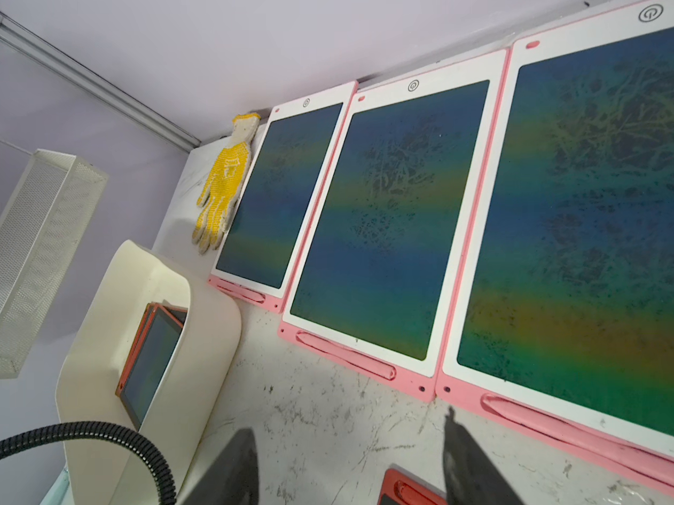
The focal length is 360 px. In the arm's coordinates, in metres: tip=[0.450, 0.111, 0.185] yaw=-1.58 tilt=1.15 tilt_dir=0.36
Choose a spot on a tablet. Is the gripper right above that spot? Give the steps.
Tablet: at (257, 256)
Where the gripper would land: (529, 468)
Error right in the picture ≈ -0.279 m
Error up in the picture ≈ 0.224 m
Picture right, in the arm's axes = (cos(yaw), sin(yaw)) = (cos(-1.58), sin(-1.58)) = (-0.009, -1.000)
Picture up, in the arm's axes = (-sin(yaw), cos(yaw)) = (1.000, -0.009)
Move = error right × picture right + error up × picture up = -0.279 × (-0.009, -1.000) + 0.224 × (1.000, -0.009) = (0.227, 0.277) m
Goal = tip + move = (0.450, 0.111) + (0.227, 0.277) = (0.677, 0.388) m
Length of the move = √(0.227² + 0.277²) = 0.358 m
Lined up (within 0.02 m)? 0.358 ≥ 0.02, so no
